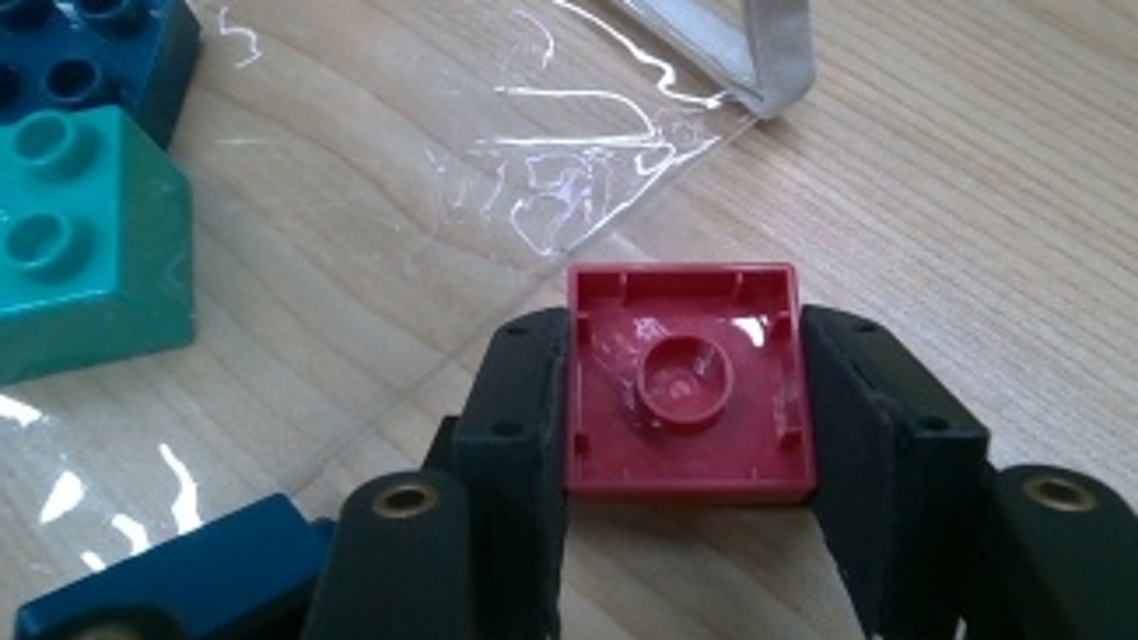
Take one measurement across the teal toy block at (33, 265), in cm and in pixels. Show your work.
True size ≈ 3.5 cm
Opposite edges: (20, 125), (43, 372)
Apparent size = √((43 - 20)² + (372 - 125)²) = 248 px
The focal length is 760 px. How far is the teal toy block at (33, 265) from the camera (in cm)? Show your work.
Depth = focal length × true size / apparent size = 760 × 3.5 / 248 = 10.7 cm
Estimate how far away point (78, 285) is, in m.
0.099
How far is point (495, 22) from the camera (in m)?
0.141
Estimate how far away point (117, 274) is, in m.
0.099
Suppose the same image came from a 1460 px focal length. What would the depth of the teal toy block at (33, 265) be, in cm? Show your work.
Depth = focal length × true size / apparent size = 1460 × 3.5 / 248 = 20.6 cm
